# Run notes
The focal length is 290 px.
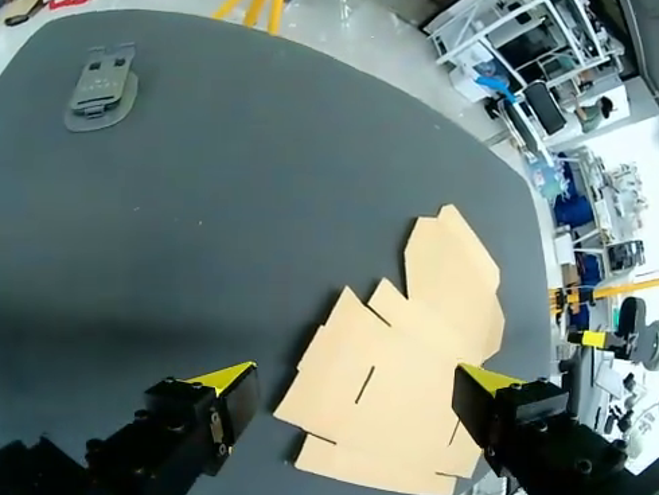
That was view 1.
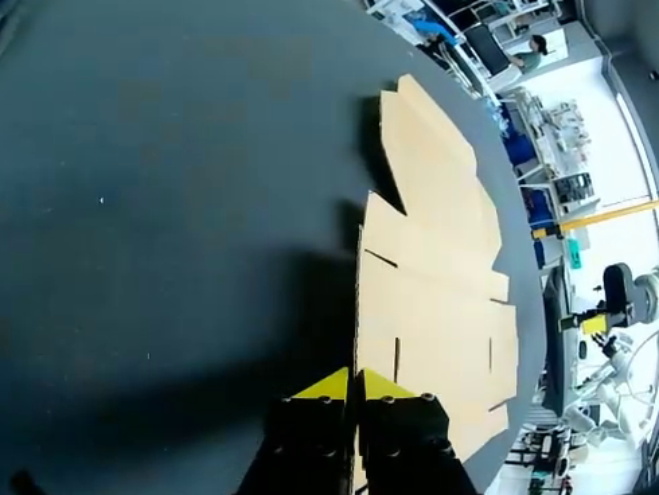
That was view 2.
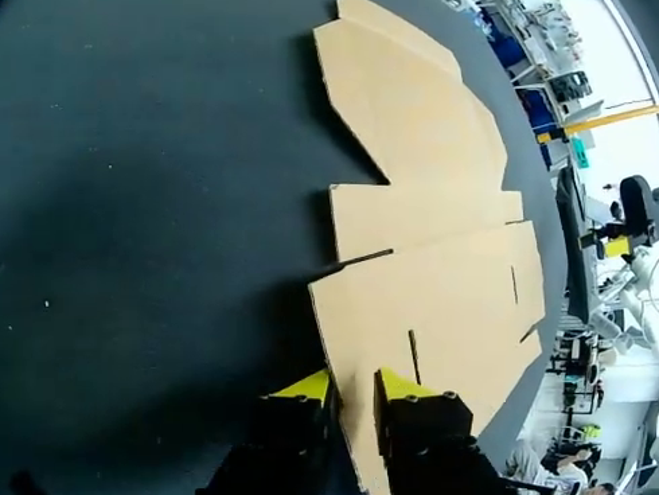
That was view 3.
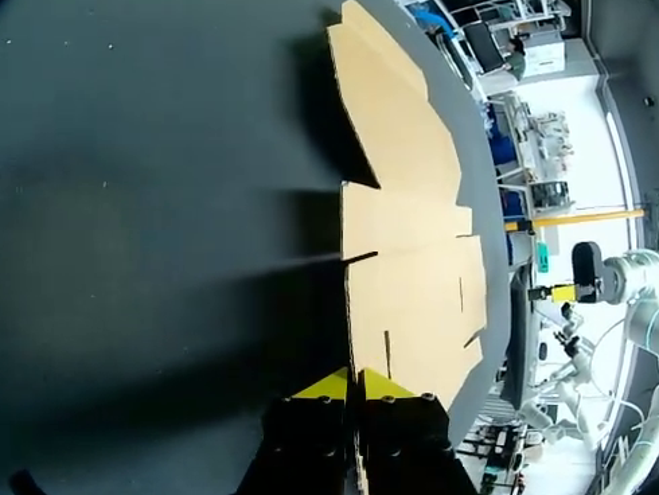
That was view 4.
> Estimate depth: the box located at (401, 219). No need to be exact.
Approx. 6 in.
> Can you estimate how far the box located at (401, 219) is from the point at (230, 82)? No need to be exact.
Approx. 5 in.
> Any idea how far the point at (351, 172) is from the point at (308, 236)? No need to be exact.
Approx. 2 in.
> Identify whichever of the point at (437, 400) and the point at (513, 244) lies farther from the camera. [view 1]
The point at (513, 244).
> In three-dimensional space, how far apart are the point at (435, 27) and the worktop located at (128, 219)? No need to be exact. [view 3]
Approx. 16 in.
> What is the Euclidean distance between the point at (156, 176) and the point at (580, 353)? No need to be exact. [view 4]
Approx. 67 in.
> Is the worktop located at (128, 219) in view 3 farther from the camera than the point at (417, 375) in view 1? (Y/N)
N.
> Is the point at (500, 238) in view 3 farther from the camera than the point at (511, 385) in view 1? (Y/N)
Y.
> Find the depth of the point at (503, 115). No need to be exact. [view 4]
Approx. 139 in.
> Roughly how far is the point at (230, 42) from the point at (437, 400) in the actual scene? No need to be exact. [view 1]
Approx. 21 in.
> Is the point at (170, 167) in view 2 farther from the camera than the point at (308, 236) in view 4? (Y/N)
N.
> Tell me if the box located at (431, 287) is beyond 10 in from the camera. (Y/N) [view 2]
N.
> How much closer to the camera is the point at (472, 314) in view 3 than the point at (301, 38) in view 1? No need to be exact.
49 in.
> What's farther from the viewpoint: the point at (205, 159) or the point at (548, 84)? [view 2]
The point at (548, 84).
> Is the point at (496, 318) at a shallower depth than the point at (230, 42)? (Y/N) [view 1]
N.
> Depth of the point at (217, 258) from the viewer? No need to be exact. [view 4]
Approx. 4 in.
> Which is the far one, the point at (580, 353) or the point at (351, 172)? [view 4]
The point at (580, 353).
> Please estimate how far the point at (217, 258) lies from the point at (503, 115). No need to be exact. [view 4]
Approx. 193 in.
